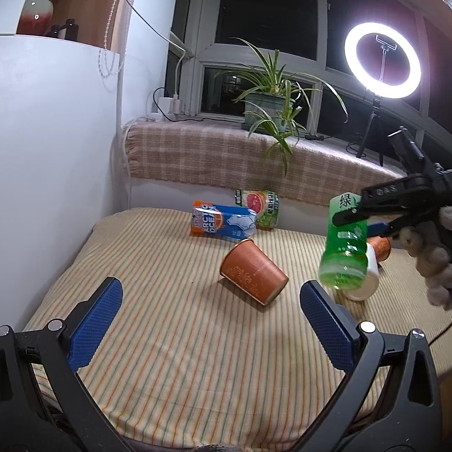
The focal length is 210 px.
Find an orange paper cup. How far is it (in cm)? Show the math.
Location: (246, 266)
Edges: (240, 288), (268, 257)
Size in the image = √((268 - 240)² + (288 - 257)²) = 42 px
True size ≈ 5.7 cm
Depth = focal length · true size / size in the image = 210 · 5.7 / 42 = 28.5 cm
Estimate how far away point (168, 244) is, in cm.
38.9
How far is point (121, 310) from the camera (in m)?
0.25
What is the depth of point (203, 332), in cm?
24.0
